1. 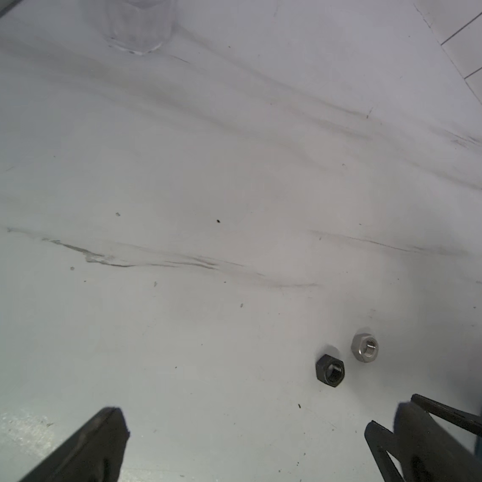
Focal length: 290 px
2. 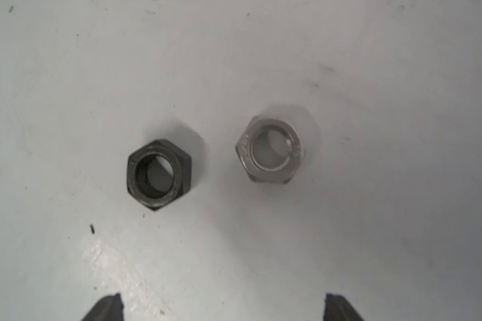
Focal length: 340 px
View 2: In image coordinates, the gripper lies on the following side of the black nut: right.
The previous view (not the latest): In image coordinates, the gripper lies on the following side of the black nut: left.
